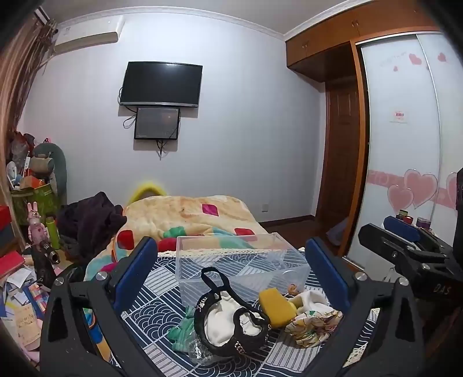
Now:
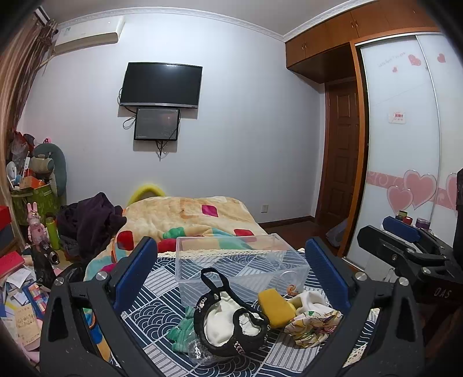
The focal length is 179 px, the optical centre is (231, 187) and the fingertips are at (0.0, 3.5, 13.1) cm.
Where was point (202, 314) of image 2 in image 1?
[203, 314]
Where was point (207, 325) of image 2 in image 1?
[207, 325]
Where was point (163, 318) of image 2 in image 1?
[163, 318]
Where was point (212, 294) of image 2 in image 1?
[212, 293]
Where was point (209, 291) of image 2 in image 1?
[210, 290]
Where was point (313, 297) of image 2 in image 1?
[314, 296]
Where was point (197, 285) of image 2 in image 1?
[198, 285]
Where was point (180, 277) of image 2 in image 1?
[180, 277]
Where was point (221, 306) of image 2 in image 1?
[221, 306]
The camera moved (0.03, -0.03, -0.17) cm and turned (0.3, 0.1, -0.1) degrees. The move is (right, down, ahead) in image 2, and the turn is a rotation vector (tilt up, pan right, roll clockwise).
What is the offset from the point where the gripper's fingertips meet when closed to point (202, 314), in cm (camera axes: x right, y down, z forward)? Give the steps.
Match in image 1: (203, 314)
Lens distortion: too large to triangulate
Estimated depth ≈ 19.5 cm
Right of the camera ≈ -4.0 cm
Down from the camera ≈ 17.2 cm
Offset = (right, down, depth) − fingertips = (-4.0, 17.2, 19.5) − (0.0, 3.5, 13.1) = (-4.0, 13.7, 6.4) cm
Would closing now pinch that exact spot? no
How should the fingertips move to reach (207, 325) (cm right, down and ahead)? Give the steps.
Match in image 1: (207, 325)
Lens distortion: too large to triangulate
Estimated depth ≈ 18.2 cm
Right of the camera ≈ -3.3 cm
Down from the camera ≈ 18.3 cm
Offset = (right, down, depth) − fingertips = (-3.3, 18.3, 18.2) − (0.0, 3.5, 13.1) = (-3.3, 14.8, 5.1) cm
Would closing now pinch that exact spot? no
